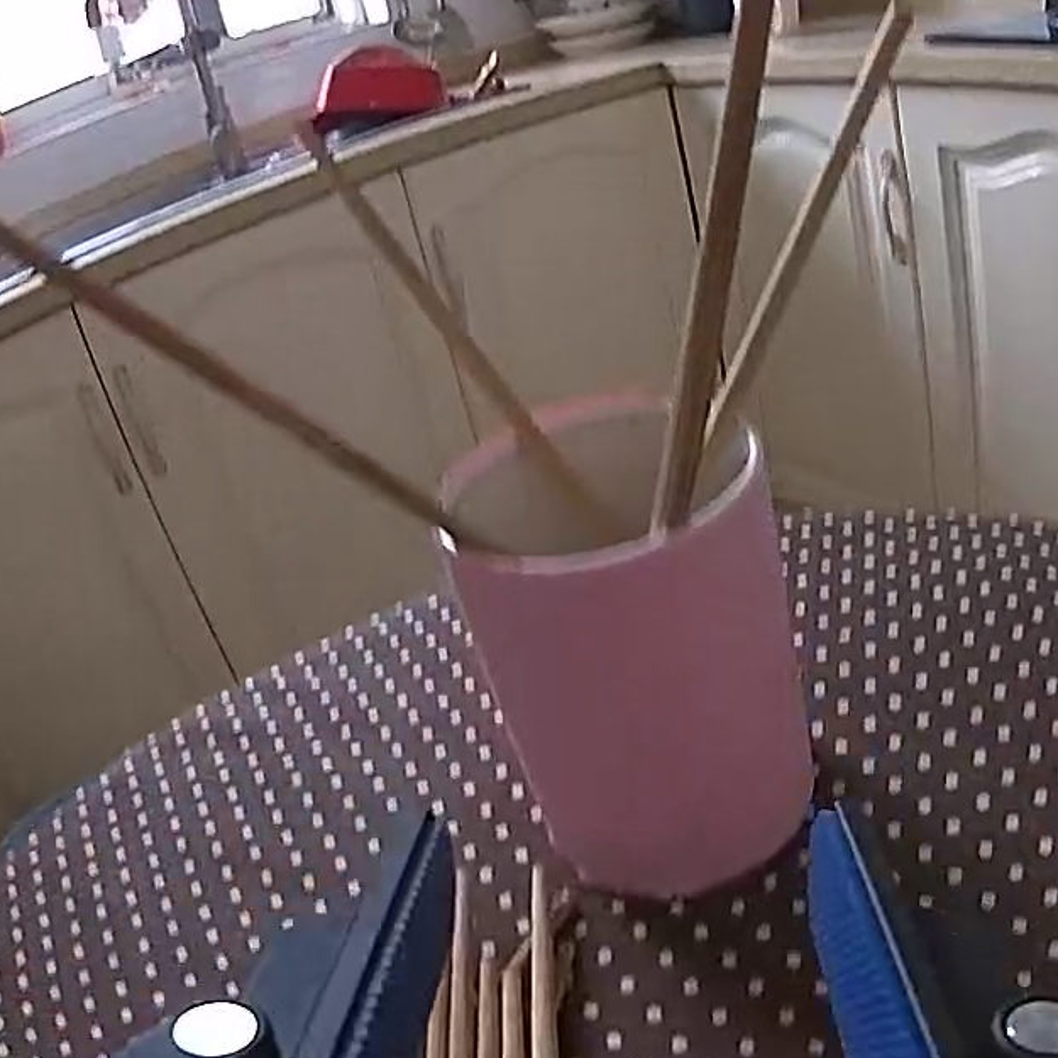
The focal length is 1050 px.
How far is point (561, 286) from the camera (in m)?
1.393
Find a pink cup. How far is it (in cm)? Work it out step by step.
Position in the image: (647, 689)
Edges: (486, 684), (791, 627)
Size in pixels = √((791 - 486)² + (684 - 627)²) = 310 px
True size ≈ 7.5 cm
Depth = focal length · true size / size in pixels = 1050 · 7.5 / 310 = 25.4 cm
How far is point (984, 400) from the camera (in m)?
1.235
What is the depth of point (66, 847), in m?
0.329
